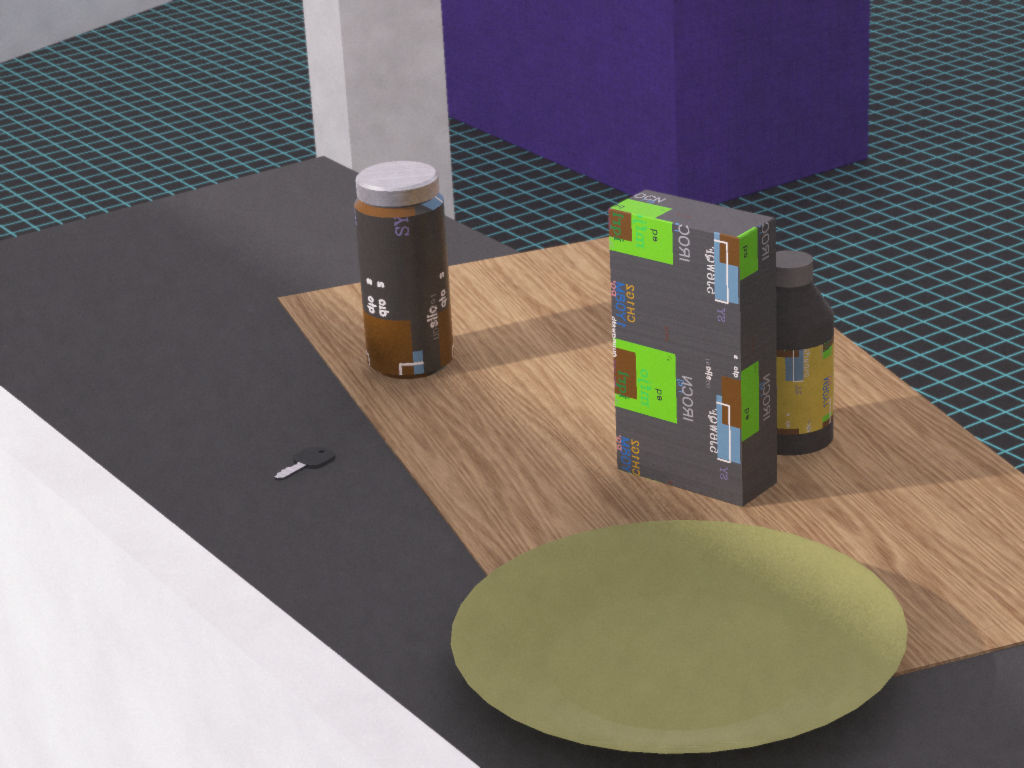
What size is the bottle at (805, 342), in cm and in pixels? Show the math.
True size ≈ 12.9 cm
Opposite edges: (805, 252), (805, 453)
Apparent size = 453 - 252 = 201 px
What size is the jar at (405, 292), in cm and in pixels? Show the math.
True size ≈ 15.0 cm
Opposite edges: (395, 161), (412, 378)
Apparent size = √((412 - 395)² + (378 - 161)²) = 218 px
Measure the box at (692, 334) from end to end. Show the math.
True size ≈ 18.3 cm
Opposite edges: (691, 200), (694, 492)
Apparent size = √((694 - 691)² + (492 - 200)²) = 292 px
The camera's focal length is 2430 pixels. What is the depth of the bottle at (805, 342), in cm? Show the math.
Depth = focal length × true size / apparent size = 2430 × 12.9 / 201 = 156.0 cm
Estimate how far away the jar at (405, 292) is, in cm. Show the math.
Depth = focal length × true size / apparent size = 2430 × 15.0 / 218 = 167.2 cm
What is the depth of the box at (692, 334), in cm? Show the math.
Depth = focal length × true size / apparent size = 2430 × 18.3 / 292 = 152.3 cm
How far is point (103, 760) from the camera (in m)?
0.812
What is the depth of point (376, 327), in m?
1.673
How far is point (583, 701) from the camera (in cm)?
129.0
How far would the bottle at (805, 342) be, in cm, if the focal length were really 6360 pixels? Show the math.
Depth = focal length × true size / apparent size = 6360 × 12.9 / 201 = 408.2 cm
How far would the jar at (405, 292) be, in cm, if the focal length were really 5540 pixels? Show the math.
Depth = focal length × true size / apparent size = 5540 × 15.0 / 218 = 381.2 cm
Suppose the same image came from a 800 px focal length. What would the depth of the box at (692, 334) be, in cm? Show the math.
Depth = focal length × true size / apparent size = 800 × 18.3 / 292 = 50.1 cm
